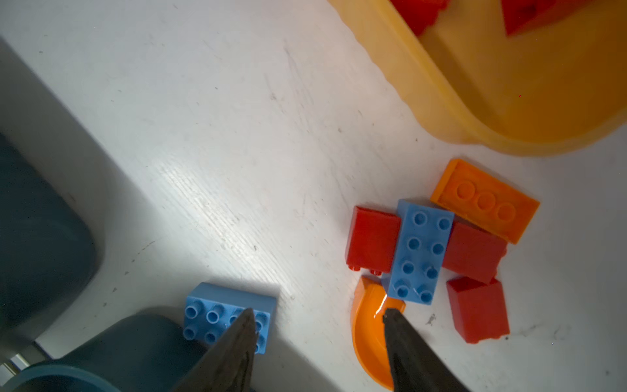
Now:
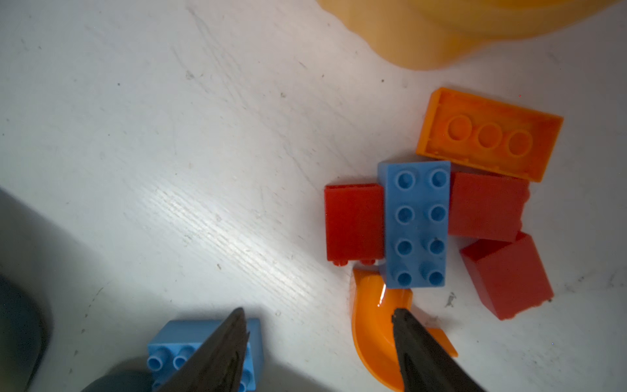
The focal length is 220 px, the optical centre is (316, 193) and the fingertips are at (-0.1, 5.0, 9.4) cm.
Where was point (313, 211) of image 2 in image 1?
[341, 223]
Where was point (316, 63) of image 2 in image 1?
[371, 114]
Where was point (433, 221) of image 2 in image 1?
[433, 254]
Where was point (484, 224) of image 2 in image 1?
[469, 266]
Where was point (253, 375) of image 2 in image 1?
[265, 340]
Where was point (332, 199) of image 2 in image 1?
[359, 217]
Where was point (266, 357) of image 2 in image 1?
[274, 331]
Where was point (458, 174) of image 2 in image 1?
[457, 224]
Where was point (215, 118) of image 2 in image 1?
[283, 133]
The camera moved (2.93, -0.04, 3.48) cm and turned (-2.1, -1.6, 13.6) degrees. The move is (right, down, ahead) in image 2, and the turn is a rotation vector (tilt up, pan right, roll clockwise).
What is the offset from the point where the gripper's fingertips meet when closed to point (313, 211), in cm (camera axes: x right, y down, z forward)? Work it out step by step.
Match in image 1: (341, 223)
Lens distortion: small
Corrected for the turn = (341, 223) rotated by (2.1, 1.6, -13.6) degrees = (352, 208)
Disparity in x = 352 − 313 = 39 px
Pixels from centre = 352 − 316 = 36 px
Depth = (focal length × move right − pixels from centre × move ahead) ÷ disparity = (220 × 2.93 − 36 × 3.48) ÷ 39 = (644.6 − 125.28) ÷ 39 = 519.32 ÷ 39 = 13.3 cm
Right of the camera = (x − centre x) × depth ÷ focal length = (313 − 316) × 13.3 ÷ 220 = -0.2 cm
Down from the camera = (y − centre y) × depth ÷ focal length = (211 − 193) × 13.3 ÷ 220 = 1.1 cm
Offset = (right, down, depth) − fingertips = (-0.2, 1.1, 13.3) − (-0.1, 5.0, 9.4) = (-0.1, -3.9, 3.9) cm
Between the fingers? no
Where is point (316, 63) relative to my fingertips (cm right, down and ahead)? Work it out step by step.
Match in image 1: (371, 114)
Lens distortion: small
Corrected for the turn = (371, 114) rotated by (2.1, 1.6, -13.6) degrees = (357, 93)
Disparity in x = 357 − 316 = 41 px
Pixels from centre = 357 − 316 = 41 px
Depth = (focal length × move right − pixels from centre × move ahead) ÷ disparity = (220 × 2.93 − 41 × 3.48) ÷ 41 = (644.6 − 142.68) ÷ 41 = 501.92 ÷ 41 = 12.2 cm
Right of the camera ≈ 0.0 cm
Down from the camera ≈ -6.8 cm
Offset = (right, down, depth) − fingertips = (0.0, -6.8, 12.2) − (-0.1, 5.0, 9.4) = (0.1, -11.8, 2.8) cm
Between the fingers? no
